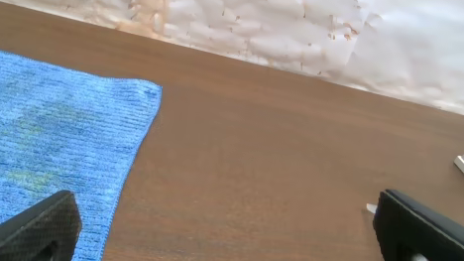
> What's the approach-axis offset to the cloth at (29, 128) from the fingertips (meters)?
0.201 meters.
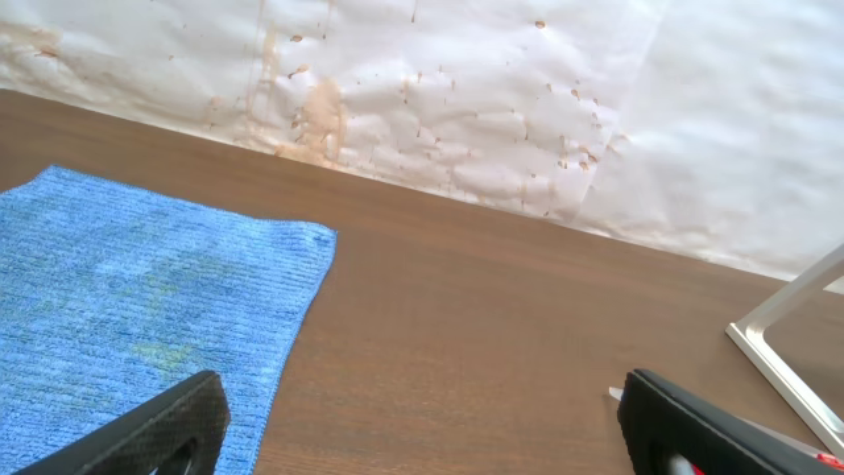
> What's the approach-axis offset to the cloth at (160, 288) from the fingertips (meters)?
0.200 meters.
